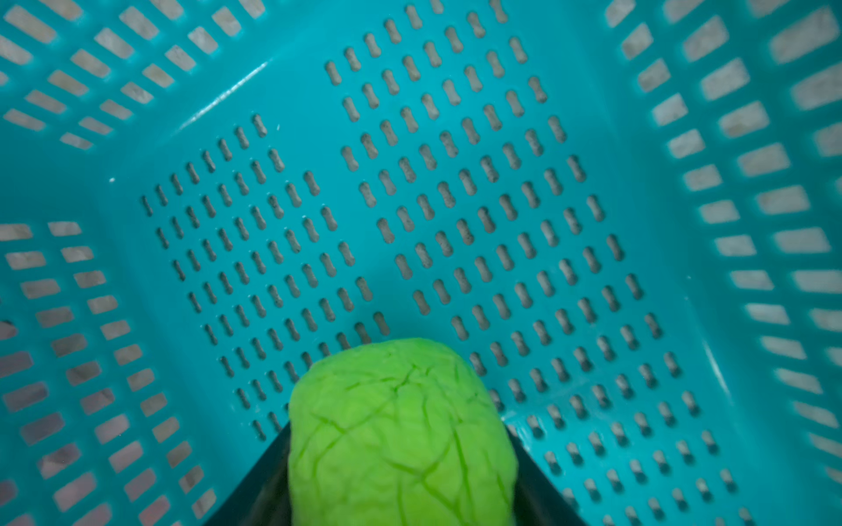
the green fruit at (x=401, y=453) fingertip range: 3.7 centimeters.
